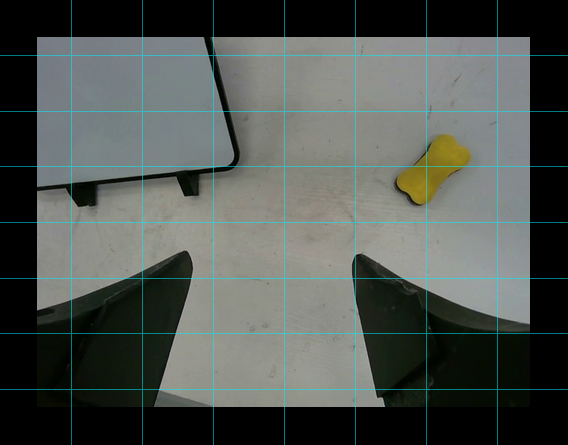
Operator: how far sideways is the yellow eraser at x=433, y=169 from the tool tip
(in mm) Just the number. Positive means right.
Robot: 156
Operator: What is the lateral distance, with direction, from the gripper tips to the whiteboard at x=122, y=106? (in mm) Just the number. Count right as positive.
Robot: -162
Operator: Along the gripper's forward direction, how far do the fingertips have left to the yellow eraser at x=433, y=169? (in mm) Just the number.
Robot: 155
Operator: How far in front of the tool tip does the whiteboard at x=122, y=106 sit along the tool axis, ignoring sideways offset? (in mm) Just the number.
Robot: 208
